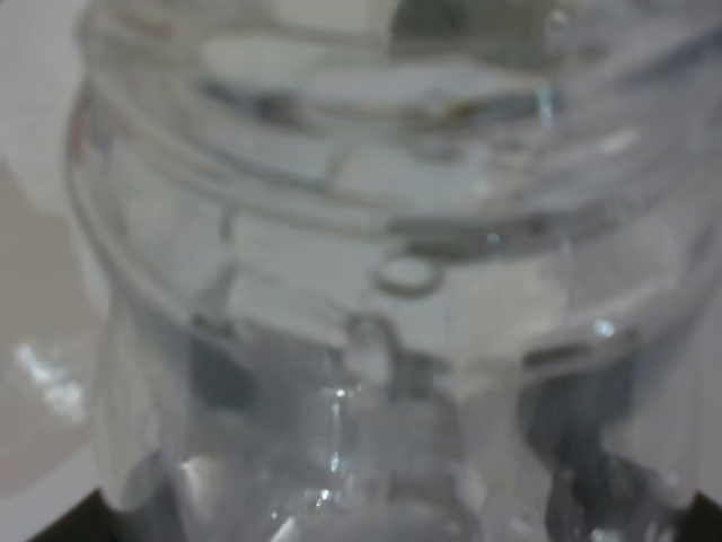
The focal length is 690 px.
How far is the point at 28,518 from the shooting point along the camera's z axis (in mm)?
224

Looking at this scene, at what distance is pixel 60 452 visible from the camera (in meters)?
0.22

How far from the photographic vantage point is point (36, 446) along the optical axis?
0.713ft
